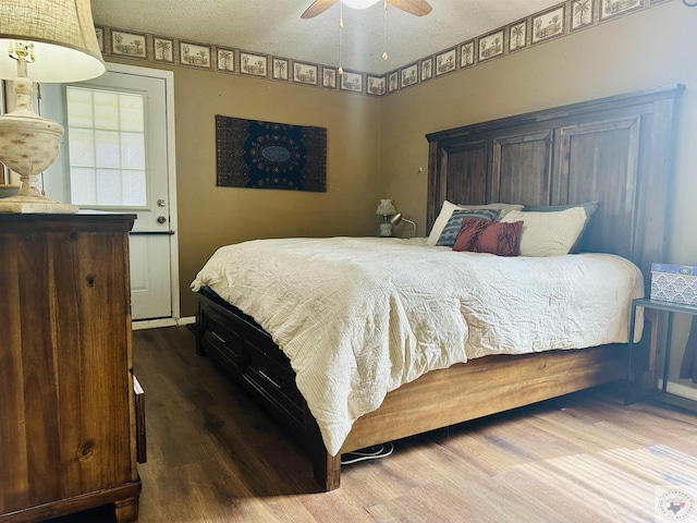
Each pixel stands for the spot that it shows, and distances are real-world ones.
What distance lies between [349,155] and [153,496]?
3.98m

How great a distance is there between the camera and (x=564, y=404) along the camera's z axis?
252cm

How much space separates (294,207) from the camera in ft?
15.6

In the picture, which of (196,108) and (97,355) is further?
(196,108)

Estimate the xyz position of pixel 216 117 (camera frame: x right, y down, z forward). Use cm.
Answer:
(-121, -132, 429)

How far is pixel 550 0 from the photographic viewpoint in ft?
10.6

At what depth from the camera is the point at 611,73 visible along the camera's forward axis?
9.83 ft

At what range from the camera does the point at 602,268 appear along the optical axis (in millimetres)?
2482

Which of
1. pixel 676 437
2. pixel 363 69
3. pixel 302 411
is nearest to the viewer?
pixel 302 411

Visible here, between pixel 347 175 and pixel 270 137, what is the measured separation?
37.3 inches

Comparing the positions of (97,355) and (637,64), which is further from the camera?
(637,64)

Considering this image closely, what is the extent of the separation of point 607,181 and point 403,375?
6.80ft

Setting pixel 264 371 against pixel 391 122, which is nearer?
pixel 264 371

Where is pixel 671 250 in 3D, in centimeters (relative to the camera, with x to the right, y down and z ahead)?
(187, -7, 270)

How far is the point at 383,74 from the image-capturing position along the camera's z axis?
5027 mm

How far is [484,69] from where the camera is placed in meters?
3.90

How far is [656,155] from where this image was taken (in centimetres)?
269

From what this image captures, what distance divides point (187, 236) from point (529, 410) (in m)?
3.17

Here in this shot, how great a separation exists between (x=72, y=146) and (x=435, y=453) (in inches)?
139

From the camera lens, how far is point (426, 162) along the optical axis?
451 centimetres

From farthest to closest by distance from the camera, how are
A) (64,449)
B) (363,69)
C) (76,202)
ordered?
(363,69)
(76,202)
(64,449)

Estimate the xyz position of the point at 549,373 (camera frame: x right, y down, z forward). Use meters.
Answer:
(1.01, 0.56, 2.34)

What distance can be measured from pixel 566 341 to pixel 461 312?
0.71 m
